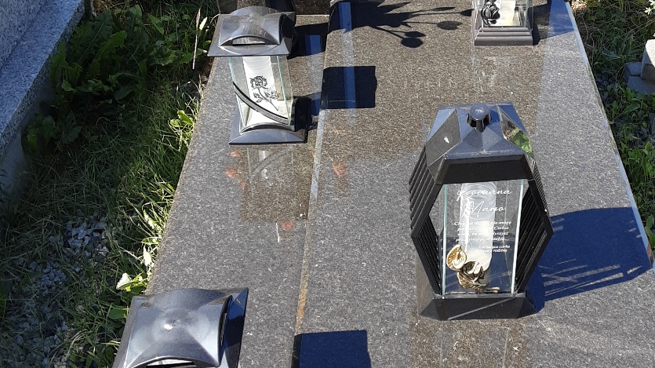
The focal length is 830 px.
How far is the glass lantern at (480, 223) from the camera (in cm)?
128.1
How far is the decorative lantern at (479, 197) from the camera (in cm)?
128.1
